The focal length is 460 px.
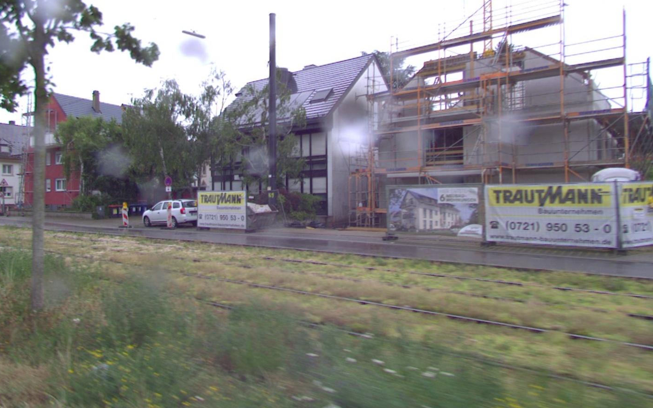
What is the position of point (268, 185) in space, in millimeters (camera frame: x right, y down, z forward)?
(-3366, -1071, 26479)

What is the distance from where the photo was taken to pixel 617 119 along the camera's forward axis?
1981 cm

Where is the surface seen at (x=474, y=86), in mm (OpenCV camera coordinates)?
(7169, -5595, 23441)

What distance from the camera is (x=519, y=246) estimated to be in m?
15.4

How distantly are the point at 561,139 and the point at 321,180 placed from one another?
13.2 metres

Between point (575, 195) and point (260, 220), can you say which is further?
point (260, 220)

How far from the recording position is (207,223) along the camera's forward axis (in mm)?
22673

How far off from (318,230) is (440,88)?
9.11 m

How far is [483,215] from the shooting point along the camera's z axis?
604 inches

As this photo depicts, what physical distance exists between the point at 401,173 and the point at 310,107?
349 inches

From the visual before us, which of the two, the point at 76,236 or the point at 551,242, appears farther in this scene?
the point at 76,236

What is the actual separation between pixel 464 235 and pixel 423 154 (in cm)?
1074

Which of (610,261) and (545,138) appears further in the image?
(545,138)

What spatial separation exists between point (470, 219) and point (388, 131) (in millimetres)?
9450

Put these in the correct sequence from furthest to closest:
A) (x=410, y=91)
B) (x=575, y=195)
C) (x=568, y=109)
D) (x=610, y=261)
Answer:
(x=410, y=91) → (x=568, y=109) → (x=575, y=195) → (x=610, y=261)

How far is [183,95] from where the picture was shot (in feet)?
92.6

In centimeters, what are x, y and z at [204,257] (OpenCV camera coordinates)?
(-328, 139, 1210)

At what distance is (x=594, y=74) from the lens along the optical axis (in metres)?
22.5

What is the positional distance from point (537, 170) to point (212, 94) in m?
19.9

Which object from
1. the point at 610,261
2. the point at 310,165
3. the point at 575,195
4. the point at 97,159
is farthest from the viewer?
the point at 97,159

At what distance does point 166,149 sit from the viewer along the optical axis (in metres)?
32.5

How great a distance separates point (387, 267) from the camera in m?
10.4

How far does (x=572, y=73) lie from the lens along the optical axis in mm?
21828
